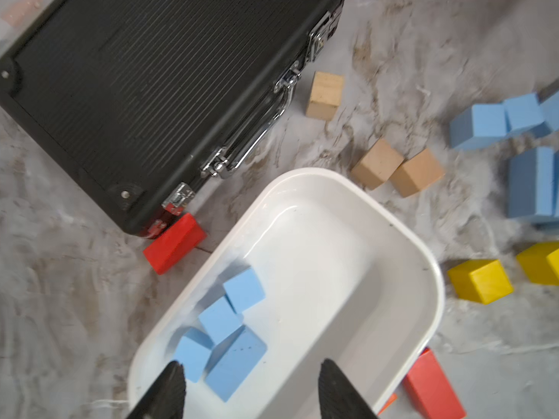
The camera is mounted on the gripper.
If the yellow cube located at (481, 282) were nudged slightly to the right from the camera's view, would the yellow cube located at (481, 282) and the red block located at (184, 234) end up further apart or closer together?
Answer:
Further apart
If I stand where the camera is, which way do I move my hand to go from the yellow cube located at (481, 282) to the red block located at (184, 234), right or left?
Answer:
Left
